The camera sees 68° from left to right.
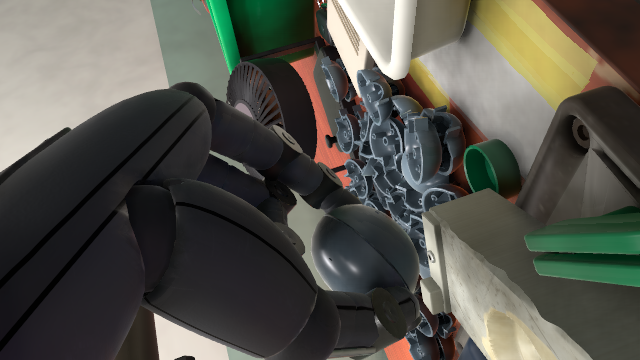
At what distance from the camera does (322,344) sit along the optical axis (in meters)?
0.096

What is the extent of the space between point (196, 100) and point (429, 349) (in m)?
0.328

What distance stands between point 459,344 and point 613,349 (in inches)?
8.80

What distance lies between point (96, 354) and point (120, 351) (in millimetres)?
146

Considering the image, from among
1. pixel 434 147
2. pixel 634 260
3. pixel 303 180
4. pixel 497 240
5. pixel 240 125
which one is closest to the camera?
pixel 634 260

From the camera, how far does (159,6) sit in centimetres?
139.1

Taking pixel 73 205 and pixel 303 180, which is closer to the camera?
pixel 73 205

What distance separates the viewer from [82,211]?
0.226 feet

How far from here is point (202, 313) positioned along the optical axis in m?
0.082

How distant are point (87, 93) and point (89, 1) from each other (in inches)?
16.10

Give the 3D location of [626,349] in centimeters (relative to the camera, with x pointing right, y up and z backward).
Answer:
(8.0, -4.4, -12.3)

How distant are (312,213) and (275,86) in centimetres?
54.1

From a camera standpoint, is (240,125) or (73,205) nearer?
(73,205)

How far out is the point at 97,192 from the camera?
73 mm

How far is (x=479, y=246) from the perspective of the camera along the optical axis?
177mm

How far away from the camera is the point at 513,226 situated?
184 millimetres

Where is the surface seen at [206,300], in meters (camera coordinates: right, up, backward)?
(-0.019, -0.020, -0.080)

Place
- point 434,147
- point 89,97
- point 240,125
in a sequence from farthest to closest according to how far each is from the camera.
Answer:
point 89,97
point 434,147
point 240,125

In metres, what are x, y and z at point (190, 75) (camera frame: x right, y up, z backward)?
(-0.331, 0.267, -1.211)

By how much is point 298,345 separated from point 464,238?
10.9 cm

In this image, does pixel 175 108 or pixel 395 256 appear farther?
pixel 395 256

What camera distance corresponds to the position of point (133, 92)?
1.194m

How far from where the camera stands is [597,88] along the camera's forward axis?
0.148 meters
